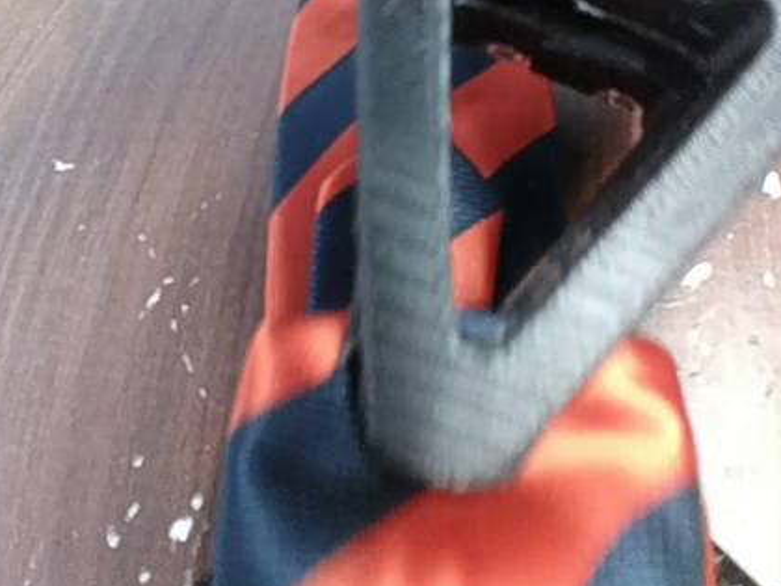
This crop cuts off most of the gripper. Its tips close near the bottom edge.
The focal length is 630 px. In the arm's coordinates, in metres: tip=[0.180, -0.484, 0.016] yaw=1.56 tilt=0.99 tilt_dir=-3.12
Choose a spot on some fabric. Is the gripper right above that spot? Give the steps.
Fabric: pixel (571, 566)
Going straight down, the gripper lands at: (476, 565)
Gap right in the picture ≈ 0.011 m
Gap up in the picture ≈ -0.002 m
Picture right, in the arm's axes = (cos(yaw), sin(yaw)) = (cos(1.56), sin(1.56)) = (0.011, 1.000)
Picture up, in the arm's axes = (-sin(yaw), cos(yaw)) = (-1.000, 0.011)
Move = gap right × picture right + gap up × picture up = 0.011 × (0.011, 1.000) + (-0.002) × (-1.000, 0.011) = (0.002, 0.011) m
Goal = tip + move = (0.180, -0.484) + (0.002, 0.011) = (0.182, -0.473) m
Distance to move = √(0.002² + 0.011²) = 0.011 m
Lined up (within 0.02 m)? 0.011 < 0.02, so yes
